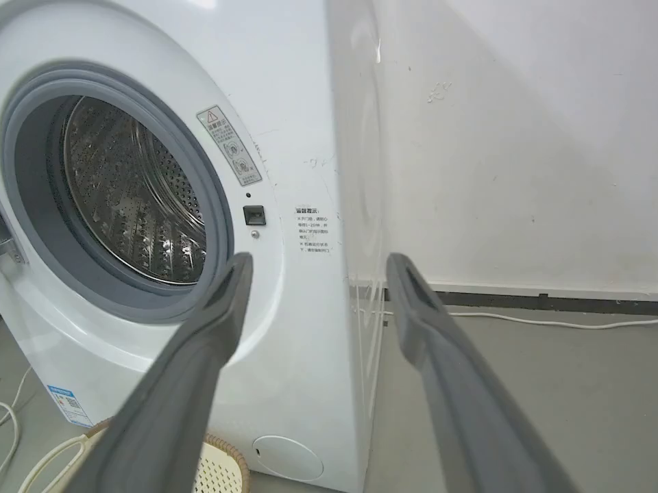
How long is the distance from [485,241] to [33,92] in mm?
885

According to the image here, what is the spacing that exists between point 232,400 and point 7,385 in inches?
30.97

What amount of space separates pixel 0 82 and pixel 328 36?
401mm

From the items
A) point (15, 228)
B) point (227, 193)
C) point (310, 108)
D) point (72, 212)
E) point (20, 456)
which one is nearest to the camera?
point (310, 108)

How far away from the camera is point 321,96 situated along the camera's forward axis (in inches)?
10.60

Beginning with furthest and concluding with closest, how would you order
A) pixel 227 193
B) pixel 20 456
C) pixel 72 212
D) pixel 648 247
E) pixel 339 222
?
pixel 648 247
pixel 20 456
pixel 72 212
pixel 227 193
pixel 339 222

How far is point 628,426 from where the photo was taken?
59.8cm

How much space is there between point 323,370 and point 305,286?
0.118m

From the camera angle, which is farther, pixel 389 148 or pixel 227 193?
pixel 389 148

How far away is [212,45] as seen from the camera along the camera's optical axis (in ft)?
0.880

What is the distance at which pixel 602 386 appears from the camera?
2.207ft

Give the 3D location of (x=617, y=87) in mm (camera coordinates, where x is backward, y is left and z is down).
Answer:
(-661, -564, -312)

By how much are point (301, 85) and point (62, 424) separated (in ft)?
2.893

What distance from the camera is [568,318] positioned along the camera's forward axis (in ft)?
2.749

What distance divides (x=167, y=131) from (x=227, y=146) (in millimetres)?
66

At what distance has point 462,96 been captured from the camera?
2.374ft

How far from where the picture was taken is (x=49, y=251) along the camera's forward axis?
459 mm

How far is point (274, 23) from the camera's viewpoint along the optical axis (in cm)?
25.2

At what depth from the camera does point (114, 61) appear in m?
0.313

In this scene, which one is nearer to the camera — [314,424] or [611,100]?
[314,424]

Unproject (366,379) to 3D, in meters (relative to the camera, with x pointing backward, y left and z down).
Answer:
(-0.510, -0.055, 0.201)

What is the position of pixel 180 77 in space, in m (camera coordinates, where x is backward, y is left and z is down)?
(-0.305, 0.141, -0.160)

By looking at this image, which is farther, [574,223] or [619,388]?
[574,223]
